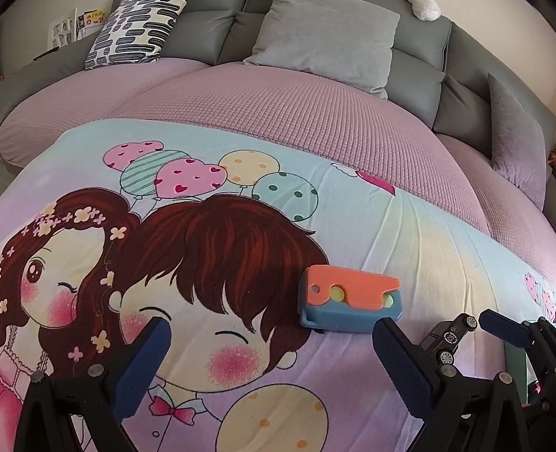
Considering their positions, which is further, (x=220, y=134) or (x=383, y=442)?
(x=220, y=134)

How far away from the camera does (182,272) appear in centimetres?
13.9

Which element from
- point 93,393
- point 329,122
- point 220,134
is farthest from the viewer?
point 329,122

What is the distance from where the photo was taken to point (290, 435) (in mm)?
93

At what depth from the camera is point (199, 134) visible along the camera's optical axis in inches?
10.13

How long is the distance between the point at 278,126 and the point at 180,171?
0.170 metres

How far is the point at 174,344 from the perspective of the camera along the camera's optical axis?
112 mm

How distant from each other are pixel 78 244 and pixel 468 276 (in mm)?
353

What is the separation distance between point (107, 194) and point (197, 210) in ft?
0.277

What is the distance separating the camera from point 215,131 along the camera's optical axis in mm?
270

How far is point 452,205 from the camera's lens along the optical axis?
30.0 cm

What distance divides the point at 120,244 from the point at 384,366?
0.568 feet

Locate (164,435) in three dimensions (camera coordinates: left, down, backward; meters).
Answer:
(0.060, 0.109, -0.079)

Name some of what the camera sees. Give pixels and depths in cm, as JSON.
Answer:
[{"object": "car", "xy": [447, 336], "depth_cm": 11.9}]

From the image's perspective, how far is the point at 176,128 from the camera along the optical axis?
263 millimetres

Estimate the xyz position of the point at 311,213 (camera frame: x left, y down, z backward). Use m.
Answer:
(-0.027, -0.011, -0.196)

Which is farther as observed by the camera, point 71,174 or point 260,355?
point 71,174

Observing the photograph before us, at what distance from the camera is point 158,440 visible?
76 millimetres
